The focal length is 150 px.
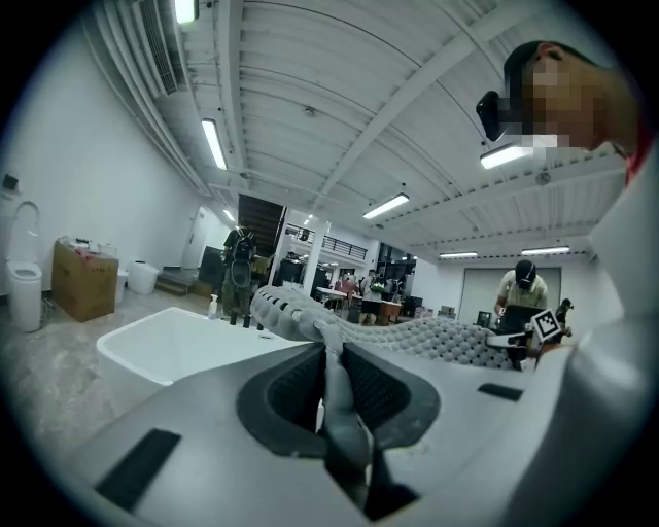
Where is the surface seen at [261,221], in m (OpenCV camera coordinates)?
(-2.107, -1.248, 4.256)

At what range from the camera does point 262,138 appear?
6.413 ft

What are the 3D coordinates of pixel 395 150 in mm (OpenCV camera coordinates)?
(867, -1559, 1770)

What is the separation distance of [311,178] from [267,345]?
303.2cm

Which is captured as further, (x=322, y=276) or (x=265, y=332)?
(x=322, y=276)

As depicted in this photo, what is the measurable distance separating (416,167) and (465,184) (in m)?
0.883

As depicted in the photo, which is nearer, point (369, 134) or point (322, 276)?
point (369, 134)

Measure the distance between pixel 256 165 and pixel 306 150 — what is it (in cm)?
125.6

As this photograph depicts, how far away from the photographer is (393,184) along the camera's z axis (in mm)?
2505

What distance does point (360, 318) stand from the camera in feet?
12.365

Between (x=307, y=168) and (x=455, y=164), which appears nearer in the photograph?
(x=455, y=164)

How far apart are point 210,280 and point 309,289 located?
7.736ft

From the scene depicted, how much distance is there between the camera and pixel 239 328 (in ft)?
3.103

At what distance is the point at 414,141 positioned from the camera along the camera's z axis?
1.522 metres

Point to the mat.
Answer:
(434, 337)

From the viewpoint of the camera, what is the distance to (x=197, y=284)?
2834mm

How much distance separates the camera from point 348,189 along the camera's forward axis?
3051mm

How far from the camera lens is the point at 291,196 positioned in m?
3.685
